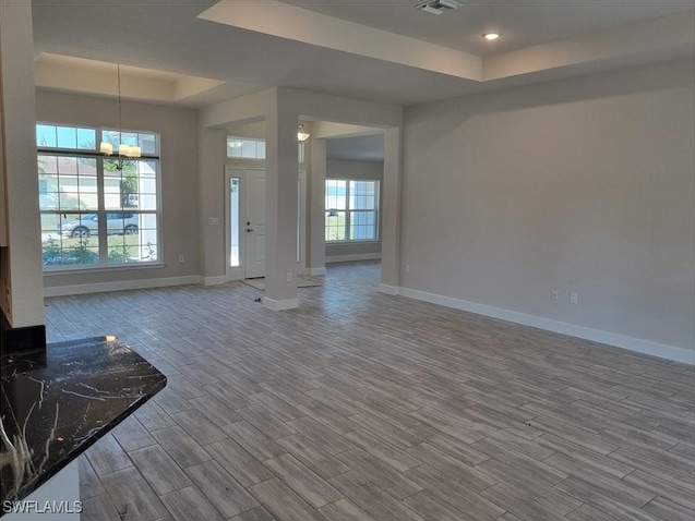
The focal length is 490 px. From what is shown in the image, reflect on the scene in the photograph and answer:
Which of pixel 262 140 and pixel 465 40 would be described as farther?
pixel 262 140

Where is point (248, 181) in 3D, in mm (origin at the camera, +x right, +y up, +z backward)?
(-1711, 1363, -8361)

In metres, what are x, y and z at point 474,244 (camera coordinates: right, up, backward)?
(1.65, 0.21, -6.33)

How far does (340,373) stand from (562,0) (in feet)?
11.3

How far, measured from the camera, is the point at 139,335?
5092 mm

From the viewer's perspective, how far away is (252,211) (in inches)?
334

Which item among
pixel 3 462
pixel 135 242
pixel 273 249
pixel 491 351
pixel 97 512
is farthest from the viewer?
pixel 135 242

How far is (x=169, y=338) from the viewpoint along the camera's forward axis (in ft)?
16.5

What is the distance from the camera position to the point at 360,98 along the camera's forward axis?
6562mm

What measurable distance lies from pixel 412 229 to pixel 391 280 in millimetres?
898

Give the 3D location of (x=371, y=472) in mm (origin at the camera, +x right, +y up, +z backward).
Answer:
(129, -1145, -2617)

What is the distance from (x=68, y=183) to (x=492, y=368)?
6274mm

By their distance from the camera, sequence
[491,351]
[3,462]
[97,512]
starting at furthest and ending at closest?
1. [491,351]
2. [97,512]
3. [3,462]

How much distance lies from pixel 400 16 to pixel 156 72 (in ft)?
13.0

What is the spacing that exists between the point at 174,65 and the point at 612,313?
5162 millimetres

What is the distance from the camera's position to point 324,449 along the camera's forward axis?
285 cm

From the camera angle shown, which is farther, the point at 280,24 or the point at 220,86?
the point at 220,86

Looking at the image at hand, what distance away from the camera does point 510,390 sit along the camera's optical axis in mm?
3776

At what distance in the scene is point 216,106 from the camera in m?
7.33

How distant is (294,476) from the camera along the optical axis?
2.57 metres

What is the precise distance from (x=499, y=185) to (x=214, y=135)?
455 centimetres

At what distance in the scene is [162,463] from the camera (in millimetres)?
2665

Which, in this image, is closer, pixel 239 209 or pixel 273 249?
pixel 273 249
